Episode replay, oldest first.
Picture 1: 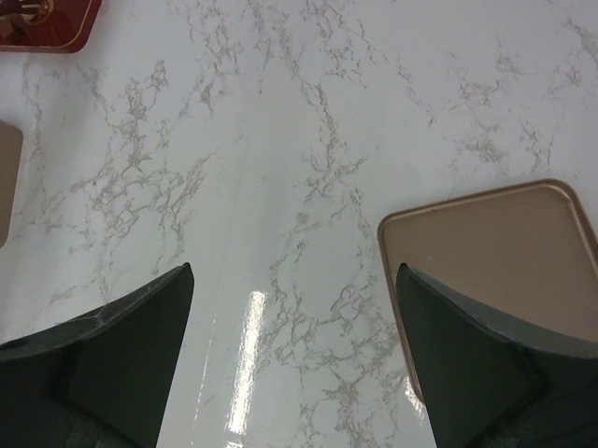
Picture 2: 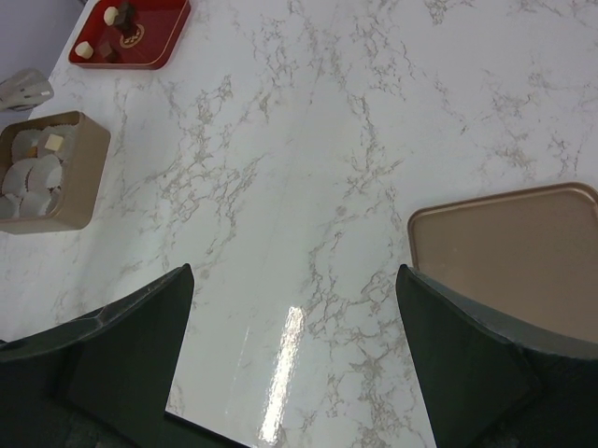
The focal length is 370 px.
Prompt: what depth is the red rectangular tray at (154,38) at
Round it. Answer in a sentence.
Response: The red rectangular tray at (154,38) sits about 66 cm away.

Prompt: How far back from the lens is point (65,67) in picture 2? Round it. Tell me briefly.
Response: Looks like 73 cm.

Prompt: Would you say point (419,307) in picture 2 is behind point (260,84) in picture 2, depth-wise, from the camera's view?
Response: no

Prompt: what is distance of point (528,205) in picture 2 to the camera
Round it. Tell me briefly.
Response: Roughly 38 cm.

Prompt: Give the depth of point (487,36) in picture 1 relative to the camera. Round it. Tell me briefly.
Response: Roughly 40 cm from the viewpoint.

